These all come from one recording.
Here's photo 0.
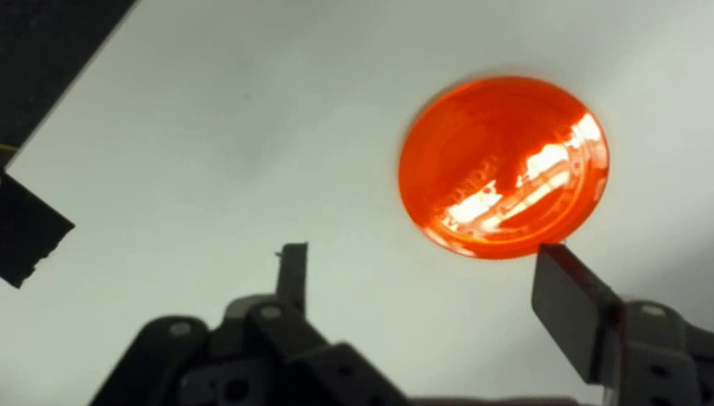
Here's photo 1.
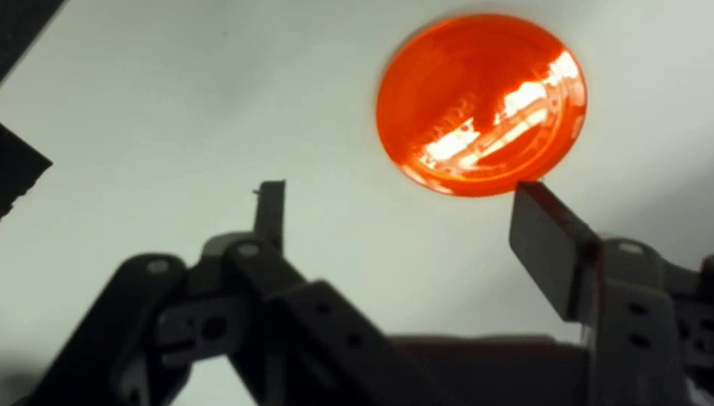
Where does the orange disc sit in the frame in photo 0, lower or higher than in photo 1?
lower
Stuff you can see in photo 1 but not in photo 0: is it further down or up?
down
